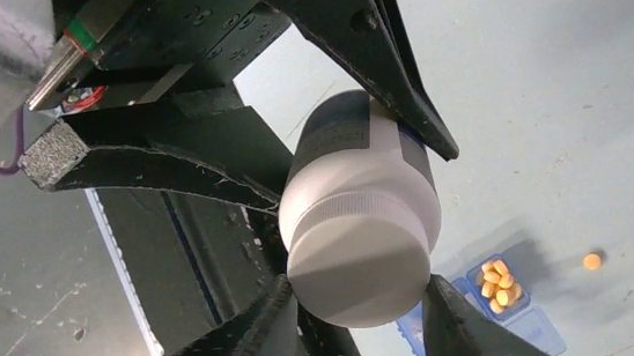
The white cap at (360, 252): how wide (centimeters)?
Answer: 3.7 centimeters
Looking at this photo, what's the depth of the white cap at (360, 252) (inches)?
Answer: 5.1 inches
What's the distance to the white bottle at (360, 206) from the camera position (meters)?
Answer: 0.129 meters
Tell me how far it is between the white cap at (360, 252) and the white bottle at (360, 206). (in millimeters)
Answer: 12 millimeters
